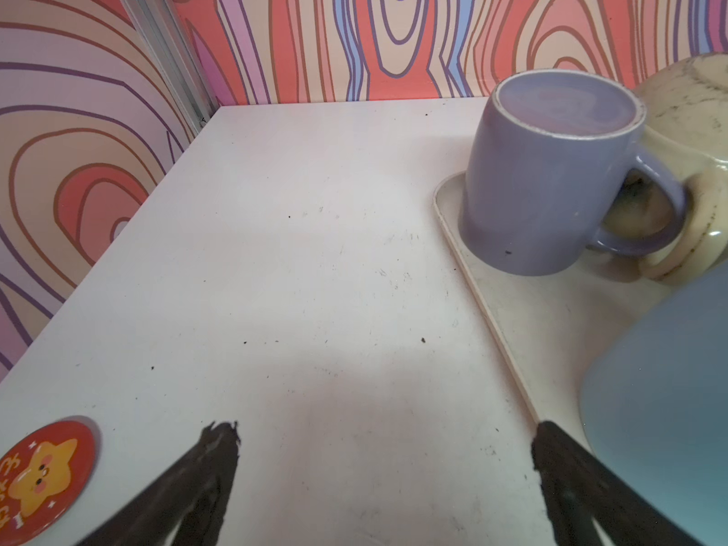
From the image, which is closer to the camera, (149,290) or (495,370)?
(495,370)

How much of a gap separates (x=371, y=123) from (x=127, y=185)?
27.4 centimetres

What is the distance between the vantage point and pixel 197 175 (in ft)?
1.031

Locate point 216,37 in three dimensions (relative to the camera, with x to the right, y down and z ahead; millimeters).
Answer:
(-178, -269, 381)

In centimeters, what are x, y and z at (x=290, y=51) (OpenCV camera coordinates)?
(-8.9, -25.6, 38.0)

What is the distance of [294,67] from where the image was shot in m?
0.392

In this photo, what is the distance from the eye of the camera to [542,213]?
6.37 inches

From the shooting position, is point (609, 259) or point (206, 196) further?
point (206, 196)

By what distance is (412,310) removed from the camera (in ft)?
0.634

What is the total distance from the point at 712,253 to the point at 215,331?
0.274 meters

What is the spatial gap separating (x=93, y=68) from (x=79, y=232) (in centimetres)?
15.1

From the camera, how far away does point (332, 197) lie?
0.268 meters

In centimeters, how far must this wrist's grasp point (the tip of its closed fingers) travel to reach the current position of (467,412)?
7.8

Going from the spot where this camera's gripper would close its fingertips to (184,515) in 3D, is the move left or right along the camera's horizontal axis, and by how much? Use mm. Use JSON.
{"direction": "left", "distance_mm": 48}

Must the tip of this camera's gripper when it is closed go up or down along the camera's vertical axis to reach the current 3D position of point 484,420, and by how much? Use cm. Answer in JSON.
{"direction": "down", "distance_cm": 2.0}

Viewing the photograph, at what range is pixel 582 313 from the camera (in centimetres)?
17.7

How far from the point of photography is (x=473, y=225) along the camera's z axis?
201 mm

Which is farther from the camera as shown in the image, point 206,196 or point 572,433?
point 206,196

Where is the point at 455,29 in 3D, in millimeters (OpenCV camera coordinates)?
(106, -260, 336)

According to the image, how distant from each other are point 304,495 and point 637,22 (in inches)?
19.73

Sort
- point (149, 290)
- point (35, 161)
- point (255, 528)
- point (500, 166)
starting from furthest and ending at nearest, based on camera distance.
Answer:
point (35, 161) → point (149, 290) → point (500, 166) → point (255, 528)

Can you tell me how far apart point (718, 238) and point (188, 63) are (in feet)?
1.710

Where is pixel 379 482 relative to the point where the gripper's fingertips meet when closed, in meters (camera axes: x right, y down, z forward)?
(0.002, 0.042, 0.048)

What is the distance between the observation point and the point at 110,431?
0.176 m

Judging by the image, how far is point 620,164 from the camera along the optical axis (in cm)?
14.3

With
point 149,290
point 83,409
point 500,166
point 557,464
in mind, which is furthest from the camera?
point 149,290

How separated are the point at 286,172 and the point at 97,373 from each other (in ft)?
0.653
